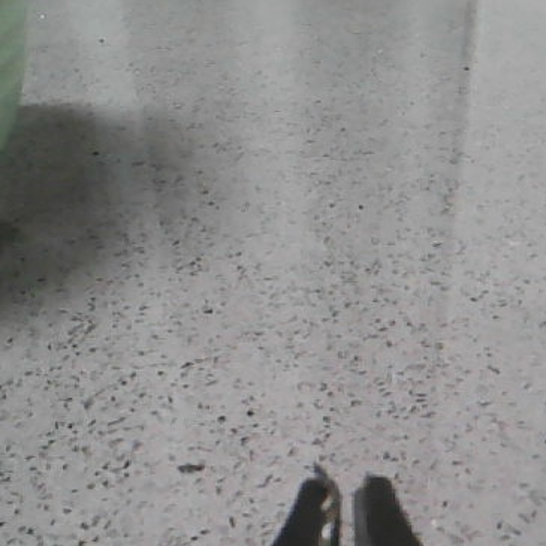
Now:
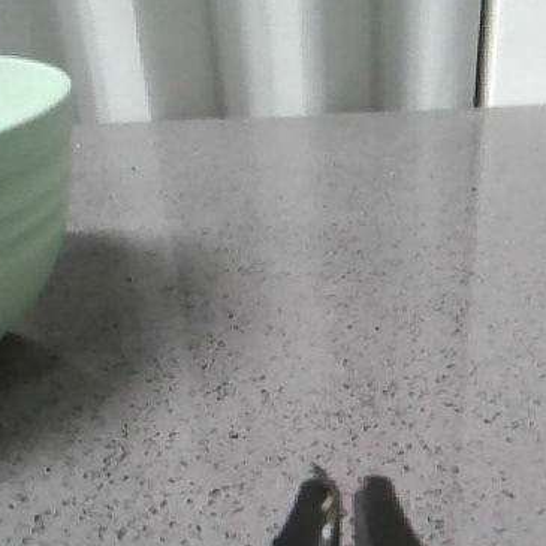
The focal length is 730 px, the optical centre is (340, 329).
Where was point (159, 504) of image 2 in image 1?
[128, 376]
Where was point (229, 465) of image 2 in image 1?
[203, 339]
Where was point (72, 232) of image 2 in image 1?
[35, 104]
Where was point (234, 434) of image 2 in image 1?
[208, 309]
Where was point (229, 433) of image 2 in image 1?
[203, 308]
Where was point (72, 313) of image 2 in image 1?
[35, 186]
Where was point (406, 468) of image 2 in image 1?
[388, 343]
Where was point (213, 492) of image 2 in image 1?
[185, 366]
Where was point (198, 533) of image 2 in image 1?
[169, 404]
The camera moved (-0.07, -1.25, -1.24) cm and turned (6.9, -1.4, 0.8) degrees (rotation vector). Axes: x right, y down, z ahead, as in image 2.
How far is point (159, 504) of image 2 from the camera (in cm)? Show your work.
Same point in image 1: (128, 376)
Lens distortion: small
With the camera's turn undone = (128, 376) rotated by (-6.9, 1.4, -0.8) degrees = (145, 468)
Disparity in y = 468 - 504 = -36 px
Pixels from centre = 468 - 329 = 139 px
Depth = (focal length × move down - pixels from centre × move ahead) / disparity = (730 × (-1.25) - 139 × (-1.24)) / (-36) = (-912.5 - (-172.36)) / (-36) = -740.14 / (-36) = 20.6 cm
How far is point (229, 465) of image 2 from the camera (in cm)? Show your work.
Same point in image 1: (203, 339)
Lens distortion: small
With the camera's turn undone = (203, 339) rotated by (-6.9, 1.4, -0.8) degrees = (221, 429)
Disparity in y = 429 - 465 = -36 px
Pixels from centre = 429 - 329 = 100 px
Depth = (focal length × move down - pixels from centre × move ahead) / disparity = (730 × (-1.25) - 100 × (-1.24)) / (-36) = (-912.5 - (-124)) / (-36) = -788.5 / (-36) = 21.9 cm
